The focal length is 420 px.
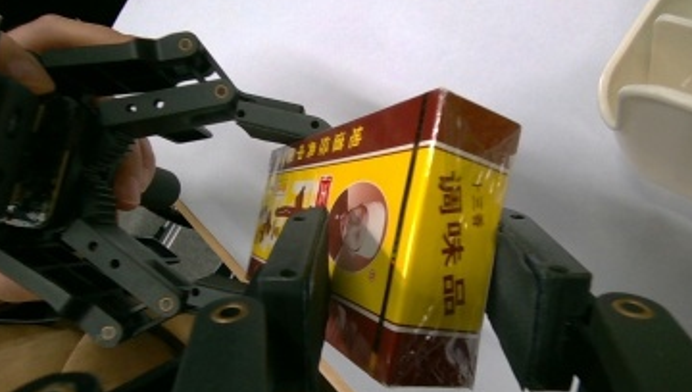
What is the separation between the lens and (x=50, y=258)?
156 mm

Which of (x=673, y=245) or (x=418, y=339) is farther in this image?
(x=673, y=245)

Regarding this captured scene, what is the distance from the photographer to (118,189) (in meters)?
0.175

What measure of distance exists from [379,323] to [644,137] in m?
0.100

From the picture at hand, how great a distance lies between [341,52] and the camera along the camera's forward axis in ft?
0.960

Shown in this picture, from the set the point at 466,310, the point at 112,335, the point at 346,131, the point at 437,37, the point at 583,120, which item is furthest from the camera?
the point at 437,37

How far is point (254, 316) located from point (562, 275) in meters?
0.050

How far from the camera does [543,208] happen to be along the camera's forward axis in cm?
18.9

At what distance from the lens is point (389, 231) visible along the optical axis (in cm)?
9.7

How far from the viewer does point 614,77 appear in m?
0.140

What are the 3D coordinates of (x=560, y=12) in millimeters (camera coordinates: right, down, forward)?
(111, -95, 212)

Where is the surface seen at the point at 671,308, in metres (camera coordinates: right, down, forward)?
(0.126, 0.043, 0.152)

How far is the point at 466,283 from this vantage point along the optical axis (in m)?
0.081

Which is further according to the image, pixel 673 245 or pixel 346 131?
pixel 673 245

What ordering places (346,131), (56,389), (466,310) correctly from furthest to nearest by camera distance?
(346,131) > (466,310) > (56,389)

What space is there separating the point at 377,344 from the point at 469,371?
2.1cm

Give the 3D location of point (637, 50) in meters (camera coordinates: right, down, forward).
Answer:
(0.102, -0.051, 0.141)

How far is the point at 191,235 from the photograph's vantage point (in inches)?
55.49

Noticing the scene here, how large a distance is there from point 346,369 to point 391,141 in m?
0.171

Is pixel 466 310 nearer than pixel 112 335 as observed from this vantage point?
Yes

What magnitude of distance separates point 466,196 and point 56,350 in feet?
1.206

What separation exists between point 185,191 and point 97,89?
7.48 inches

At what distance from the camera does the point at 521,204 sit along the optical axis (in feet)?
0.640
